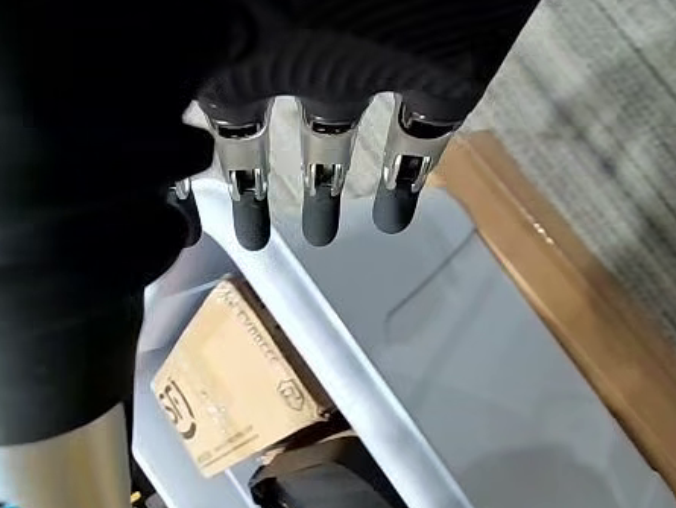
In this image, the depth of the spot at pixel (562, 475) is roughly 33.1 centimetres.
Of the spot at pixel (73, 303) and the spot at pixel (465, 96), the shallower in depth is the spot at pixel (73, 303).
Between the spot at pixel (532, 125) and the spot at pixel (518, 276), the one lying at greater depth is the spot at pixel (532, 125).
